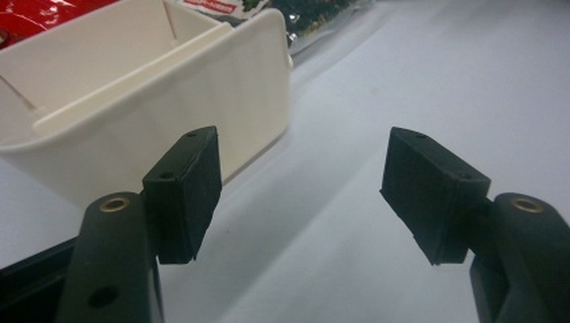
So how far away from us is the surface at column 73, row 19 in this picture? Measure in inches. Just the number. 8.4
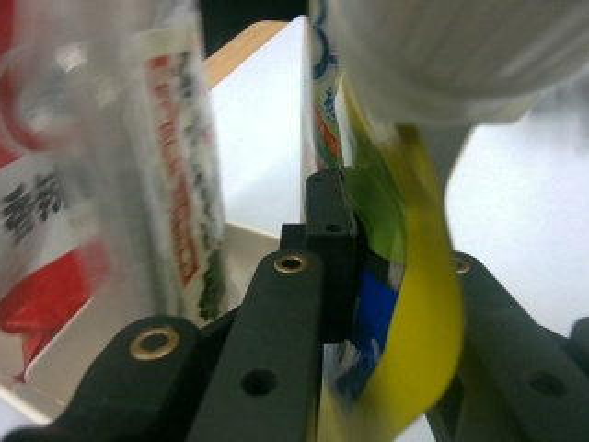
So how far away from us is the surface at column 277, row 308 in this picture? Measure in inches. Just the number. 2.6
